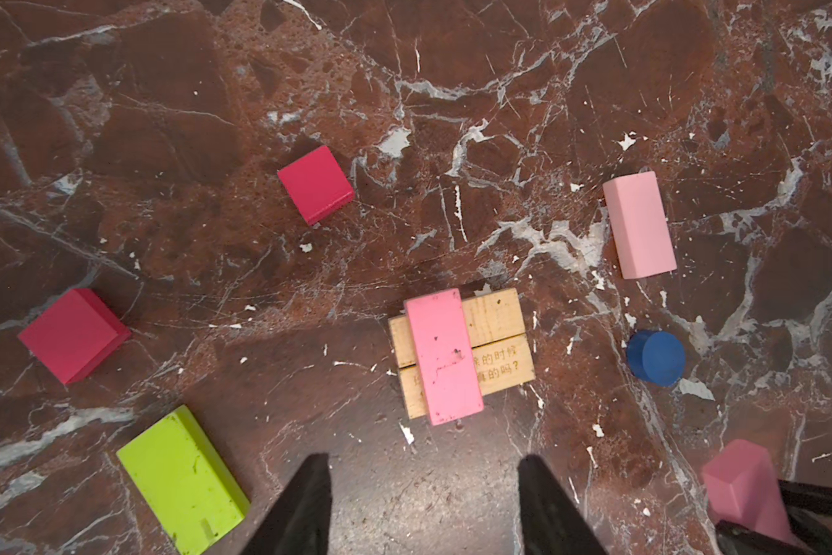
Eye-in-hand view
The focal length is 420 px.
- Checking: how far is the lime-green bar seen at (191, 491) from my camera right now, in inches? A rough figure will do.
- Around 8 in.
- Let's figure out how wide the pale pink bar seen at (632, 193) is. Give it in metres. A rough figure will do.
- 0.03 m wide.
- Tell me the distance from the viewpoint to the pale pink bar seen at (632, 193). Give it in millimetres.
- The pale pink bar seen at (632, 193) sits about 261 mm away.
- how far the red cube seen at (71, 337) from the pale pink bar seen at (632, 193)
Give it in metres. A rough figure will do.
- That's roughly 0.31 m.
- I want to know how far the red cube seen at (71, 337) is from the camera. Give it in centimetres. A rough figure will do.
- 20 cm from the camera.
